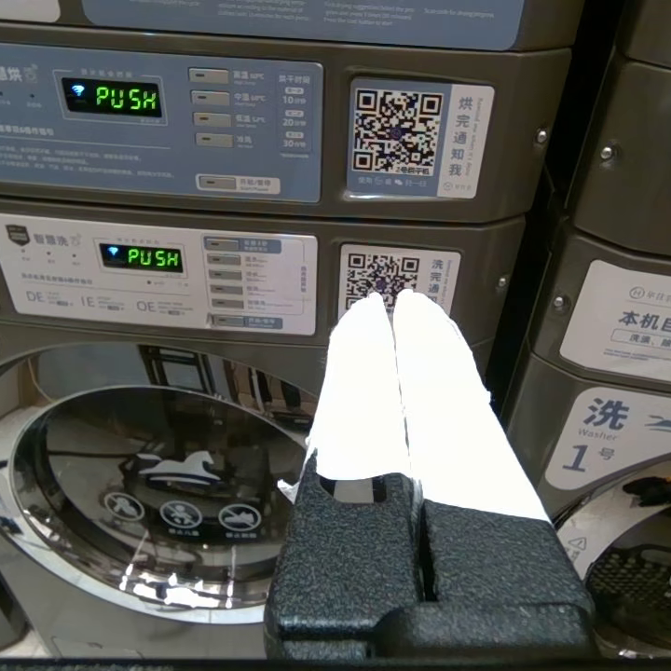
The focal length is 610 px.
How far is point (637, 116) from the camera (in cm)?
41.8
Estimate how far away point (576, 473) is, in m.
0.628
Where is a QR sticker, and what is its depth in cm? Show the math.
Position in the image: (398, 115)
Endpoints: (353, 129), (440, 135)
Size in pixels = √((440 − 353)² + (135 − 129)²) = 87 px
Real size ≈ 6.3 cm
Distance from the camera = focal length × real size ÷ size in pixels = 610 × 6.3 ÷ 87 = 44.2 cm
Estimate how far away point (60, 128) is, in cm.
44.9
